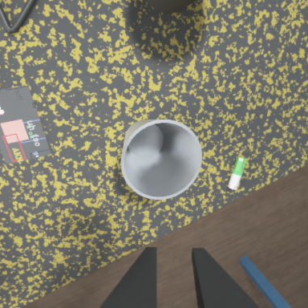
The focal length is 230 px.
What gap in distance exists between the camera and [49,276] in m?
0.335

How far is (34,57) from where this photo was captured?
258 millimetres

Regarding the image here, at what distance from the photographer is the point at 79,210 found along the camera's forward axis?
0.317 metres

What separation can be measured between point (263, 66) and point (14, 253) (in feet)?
1.421

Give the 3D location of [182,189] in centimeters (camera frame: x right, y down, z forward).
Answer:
(2.9, 3.6, 22.7)

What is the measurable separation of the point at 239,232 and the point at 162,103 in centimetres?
138.4

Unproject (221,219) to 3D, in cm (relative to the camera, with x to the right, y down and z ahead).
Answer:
(41.2, 40.1, 139.0)

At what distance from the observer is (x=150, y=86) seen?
29.3 cm

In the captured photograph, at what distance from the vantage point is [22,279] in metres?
0.327

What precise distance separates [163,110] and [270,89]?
163mm

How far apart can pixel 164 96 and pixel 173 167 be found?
0.100 m

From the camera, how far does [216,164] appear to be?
1.124 feet

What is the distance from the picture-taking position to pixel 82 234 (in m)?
0.328

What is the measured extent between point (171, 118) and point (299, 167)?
0.239 m

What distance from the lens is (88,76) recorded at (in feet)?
0.903

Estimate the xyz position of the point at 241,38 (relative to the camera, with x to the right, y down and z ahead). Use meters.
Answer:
(0.117, -0.154, 0.301)

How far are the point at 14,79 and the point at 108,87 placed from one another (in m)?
0.106

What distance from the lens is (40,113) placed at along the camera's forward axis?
0.275 m
